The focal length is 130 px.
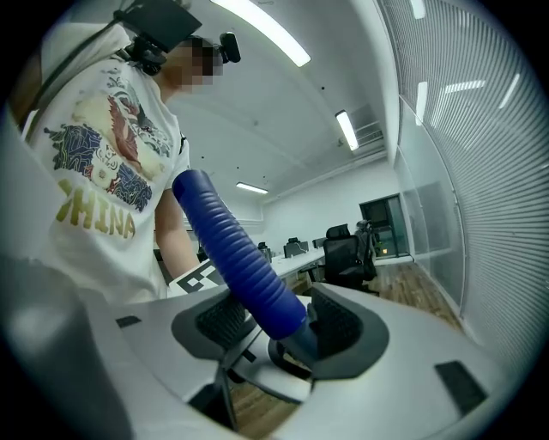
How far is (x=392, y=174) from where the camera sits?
2.786 meters

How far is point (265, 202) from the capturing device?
18.109 ft

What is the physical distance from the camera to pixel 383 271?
2.452 metres

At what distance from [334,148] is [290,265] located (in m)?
3.631

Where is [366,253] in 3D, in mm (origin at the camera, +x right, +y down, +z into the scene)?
(1267, 475, 1607)

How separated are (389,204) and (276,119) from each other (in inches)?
147.18

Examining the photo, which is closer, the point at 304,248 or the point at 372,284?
the point at 372,284

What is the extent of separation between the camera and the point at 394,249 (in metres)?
2.970

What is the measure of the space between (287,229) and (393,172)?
12.986 ft

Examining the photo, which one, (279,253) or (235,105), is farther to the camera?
(279,253)

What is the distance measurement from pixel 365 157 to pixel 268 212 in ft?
13.550

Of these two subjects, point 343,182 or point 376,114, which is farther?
point 343,182

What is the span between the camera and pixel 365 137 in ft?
8.324

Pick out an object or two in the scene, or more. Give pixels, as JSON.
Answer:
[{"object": "blue grip", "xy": [250, 270]}]

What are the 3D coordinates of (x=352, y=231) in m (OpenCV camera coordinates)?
(2.224, 0.353, 3.561)

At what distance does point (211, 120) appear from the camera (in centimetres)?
208.9

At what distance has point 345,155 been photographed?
11.557 feet

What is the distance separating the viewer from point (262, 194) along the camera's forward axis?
5.650 meters
